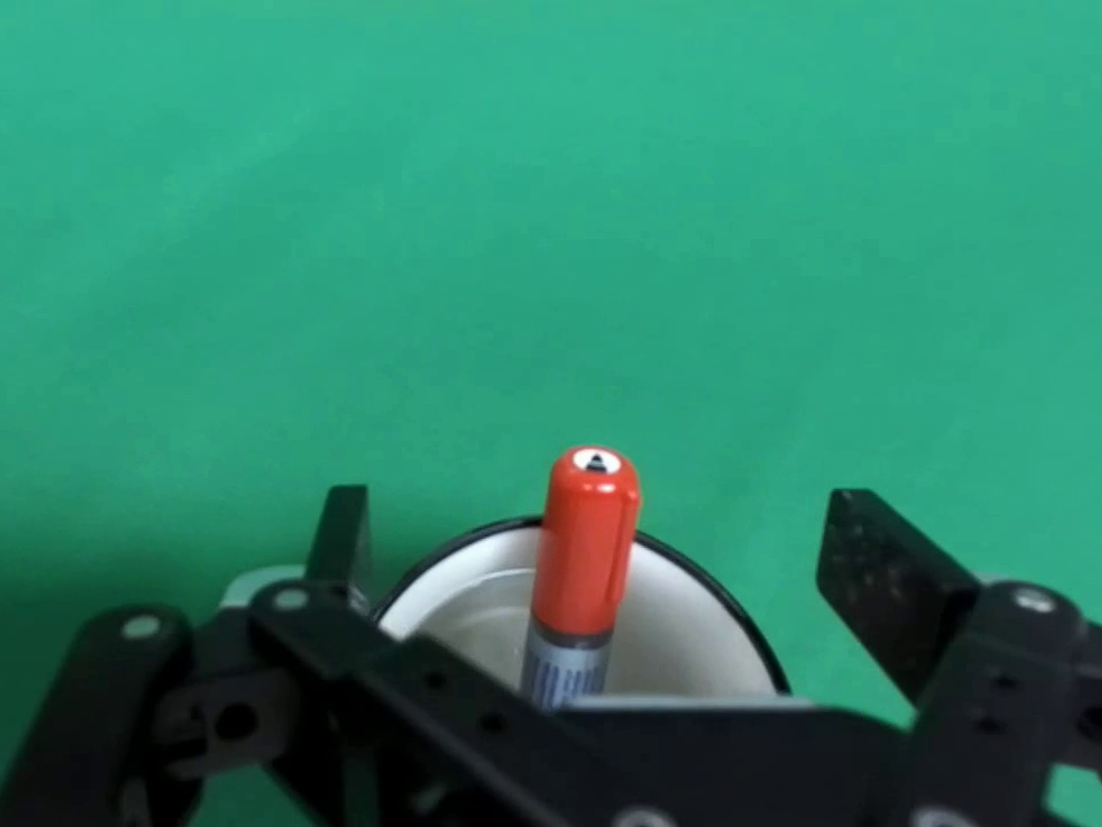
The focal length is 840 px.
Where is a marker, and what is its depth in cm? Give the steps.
Location: (594, 497)
Edges: (536, 572), (624, 587)
Span in the image = √((624 - 536)² + (587 - 572)²) = 89 px
Actual span ≈ 1.7 cm
Depth = focal length · actual span / span in the image = 840 · 1.7 / 89 = 16.0 cm
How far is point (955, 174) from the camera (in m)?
0.328
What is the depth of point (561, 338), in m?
0.289
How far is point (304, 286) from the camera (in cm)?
28.7
